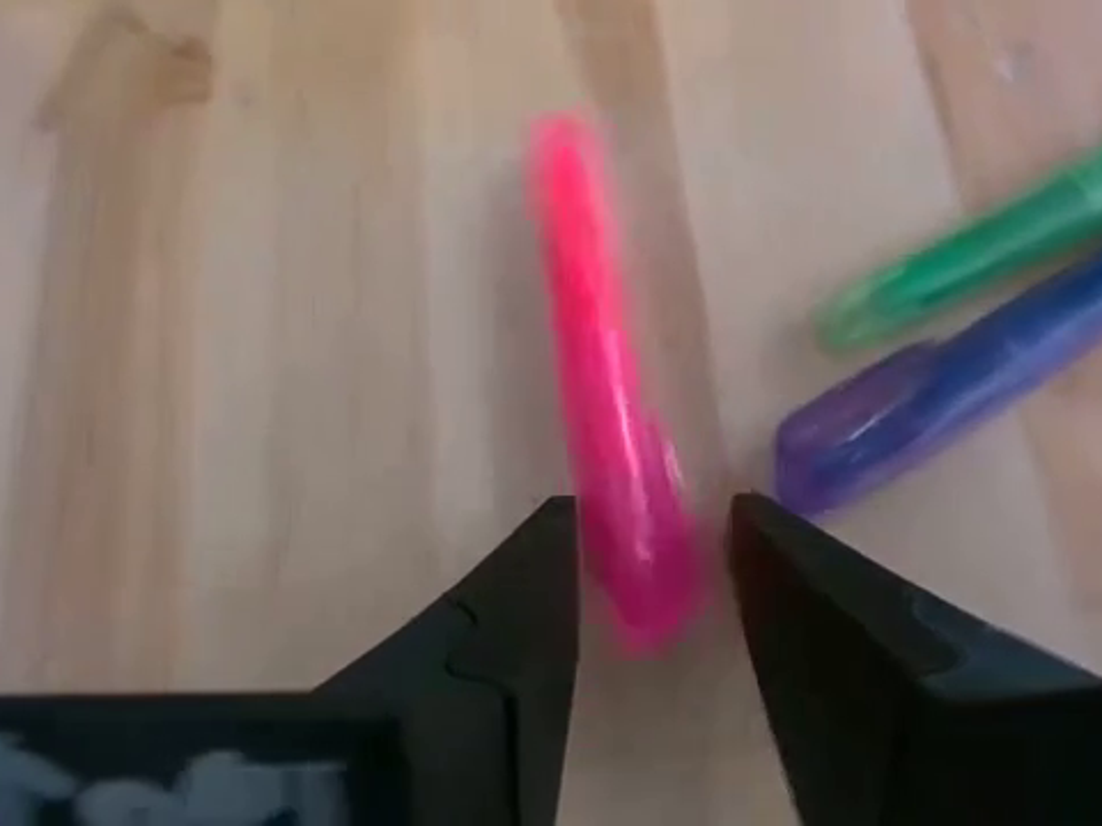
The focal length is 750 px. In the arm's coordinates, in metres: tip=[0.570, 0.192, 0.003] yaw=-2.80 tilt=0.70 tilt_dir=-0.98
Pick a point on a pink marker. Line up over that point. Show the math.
Pink marker: at (637, 526)
Going straight down, the gripper lands at: (670, 536)
Error right in the image ≈ -0.005 m
Error up in the image ≈ 0.002 m
Image right, in the arm's axes = (cos(yaw), sin(yaw)) = (cos(-2.80), sin(-2.80)) = (-0.942, -0.335)
Image up, in the arm's axes = (-sin(yaw), cos(yaw)) = (0.335, -0.942)
Move = error right · image right + error up · image up = -0.005 · (-0.942, -0.335) + 0.002 · (0.335, -0.942) = (0.005, 0.000) m
Target = tip + move = (0.570, 0.192) + (0.005, 0.000) = (0.575, 0.192) m
Length of the move = √(0.005² + 0.000²) = 0.005 m
Lined up to begin with (within 0.02 m)? 0.005 < 0.02, so yes
